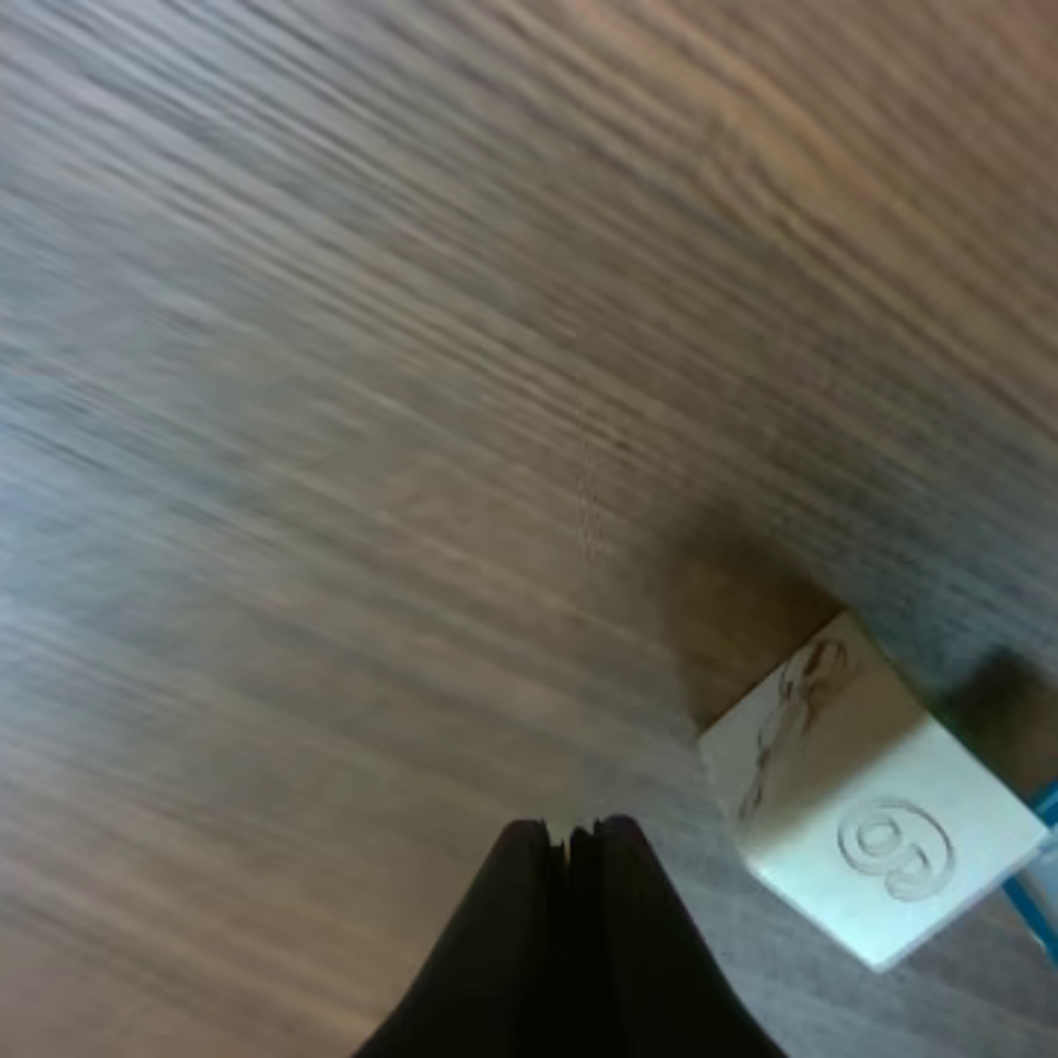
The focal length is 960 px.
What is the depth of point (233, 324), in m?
0.120
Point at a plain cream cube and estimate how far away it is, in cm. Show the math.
Location: (880, 827)
Edge pixels: (768, 884), (943, 726)
Size in the image = sqrt((943 - 768)**2 + (884 - 726)**2) = 236 px
Physical size ~ 3.0 cm
Depth = focal length * physical size / size in the image = 960 * 3.0 / 236 = 12.2 cm
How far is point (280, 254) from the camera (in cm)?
11.8
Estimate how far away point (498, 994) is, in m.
0.061
